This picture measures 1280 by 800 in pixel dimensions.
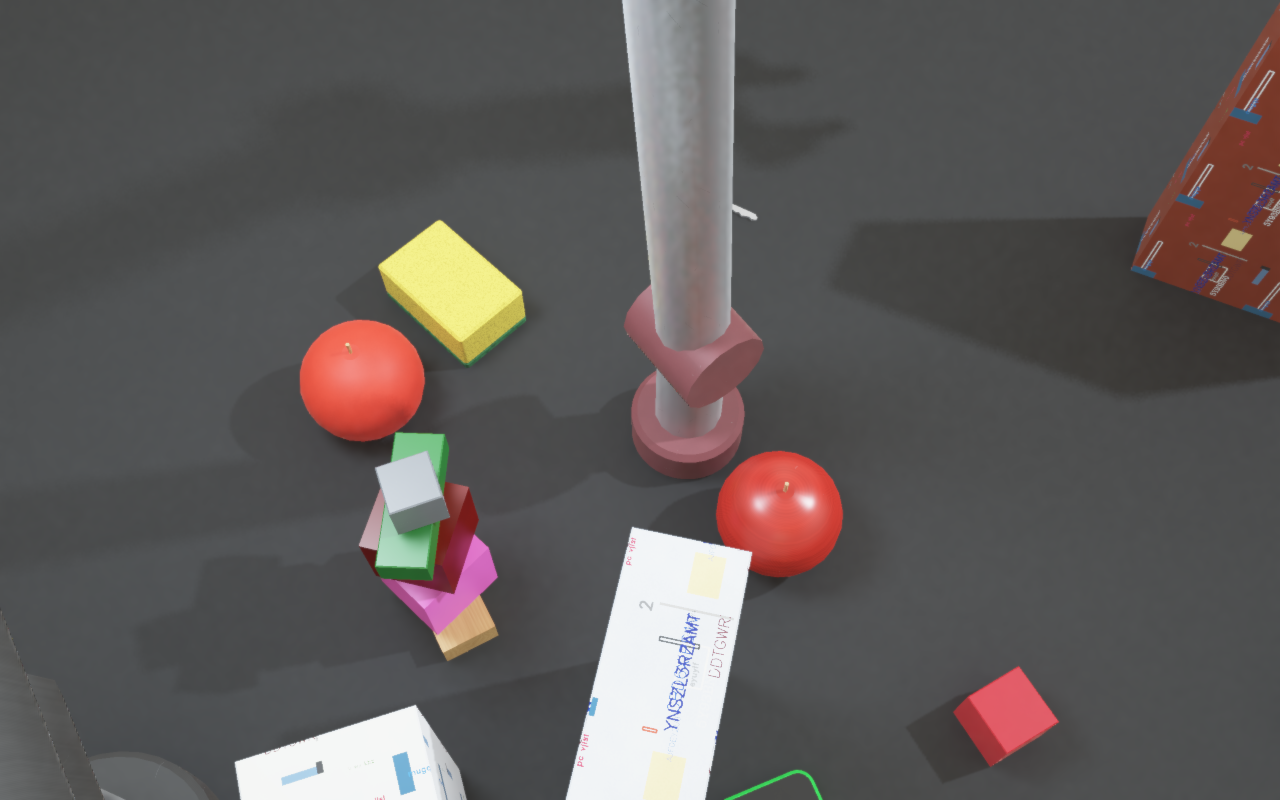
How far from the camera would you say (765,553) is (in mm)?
744

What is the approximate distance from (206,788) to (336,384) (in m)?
0.26

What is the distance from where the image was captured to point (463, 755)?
0.74m

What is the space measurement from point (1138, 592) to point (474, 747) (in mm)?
445

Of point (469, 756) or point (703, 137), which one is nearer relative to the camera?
point (703, 137)

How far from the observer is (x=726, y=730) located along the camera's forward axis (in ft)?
2.45

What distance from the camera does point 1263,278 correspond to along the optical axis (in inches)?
33.79

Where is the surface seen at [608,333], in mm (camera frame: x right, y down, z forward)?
(-23, -49, 884)

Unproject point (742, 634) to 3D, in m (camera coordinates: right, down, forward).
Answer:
(0.067, 0.153, 0.776)

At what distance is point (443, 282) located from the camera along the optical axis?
85.8cm

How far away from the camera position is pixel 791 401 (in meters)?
0.86

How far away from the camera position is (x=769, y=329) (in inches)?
34.88

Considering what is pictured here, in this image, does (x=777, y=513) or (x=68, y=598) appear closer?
(x=777, y=513)

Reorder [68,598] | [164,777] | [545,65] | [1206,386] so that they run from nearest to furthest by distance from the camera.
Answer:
[164,777] → [68,598] → [1206,386] → [545,65]

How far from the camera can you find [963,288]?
2.962 feet

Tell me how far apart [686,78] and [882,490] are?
417 millimetres

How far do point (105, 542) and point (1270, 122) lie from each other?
0.81 m
